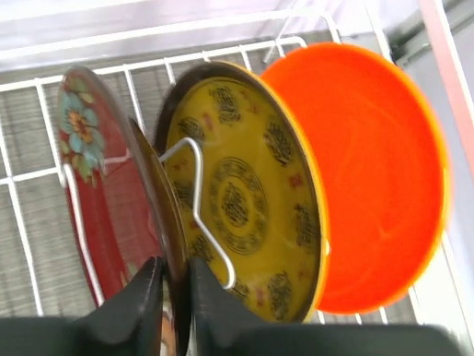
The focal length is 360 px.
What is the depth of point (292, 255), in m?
0.166
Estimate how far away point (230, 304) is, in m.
0.093
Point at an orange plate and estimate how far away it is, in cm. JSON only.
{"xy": [369, 124], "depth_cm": 17.2}
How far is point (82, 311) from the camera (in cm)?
25.2
